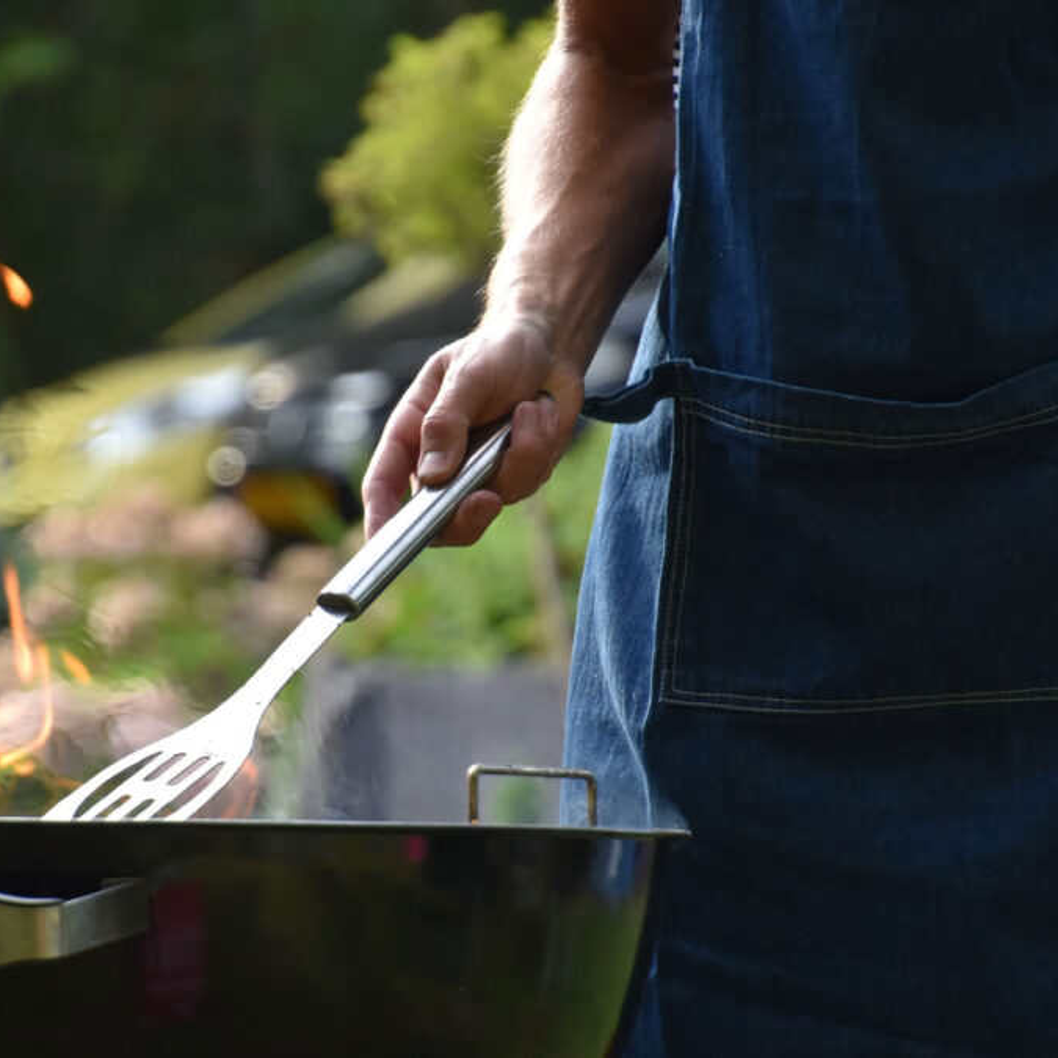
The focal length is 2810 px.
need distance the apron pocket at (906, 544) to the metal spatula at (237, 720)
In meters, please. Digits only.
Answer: 0.37
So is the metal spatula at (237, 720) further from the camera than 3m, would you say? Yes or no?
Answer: No
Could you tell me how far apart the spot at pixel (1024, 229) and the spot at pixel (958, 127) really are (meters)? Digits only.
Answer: 0.07
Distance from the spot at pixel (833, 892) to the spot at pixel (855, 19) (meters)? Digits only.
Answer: 0.47
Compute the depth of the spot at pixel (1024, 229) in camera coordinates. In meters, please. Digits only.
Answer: 1.50
